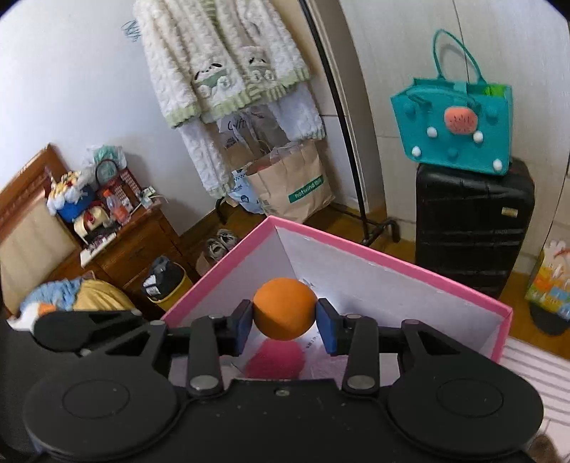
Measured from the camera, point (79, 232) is 1001 millimeters away.
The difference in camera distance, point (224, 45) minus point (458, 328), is 577 millimeters.
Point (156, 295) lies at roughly 1039 millimeters from the camera.
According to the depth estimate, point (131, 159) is 1209 millimeters from the camera.
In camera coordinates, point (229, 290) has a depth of 229 millimeters.
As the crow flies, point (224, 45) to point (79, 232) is 1040 millimeters.
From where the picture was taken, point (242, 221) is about 1648 millimeters away.
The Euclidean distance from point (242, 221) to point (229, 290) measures 1446 millimeters.
